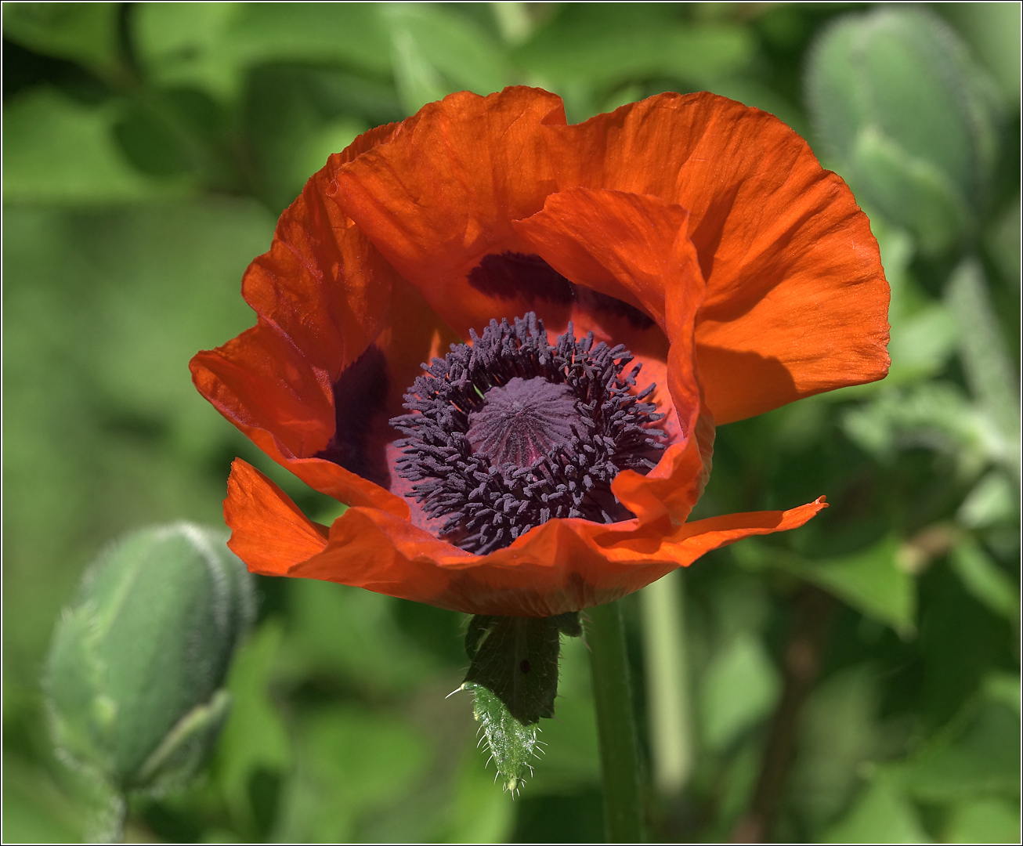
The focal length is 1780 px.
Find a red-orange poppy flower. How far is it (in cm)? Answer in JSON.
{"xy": [554, 251], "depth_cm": 30.3}
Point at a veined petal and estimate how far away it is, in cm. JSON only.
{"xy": [465, 575], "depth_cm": 26.9}
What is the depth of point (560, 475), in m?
0.306
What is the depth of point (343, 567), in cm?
26.5
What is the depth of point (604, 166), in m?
0.284
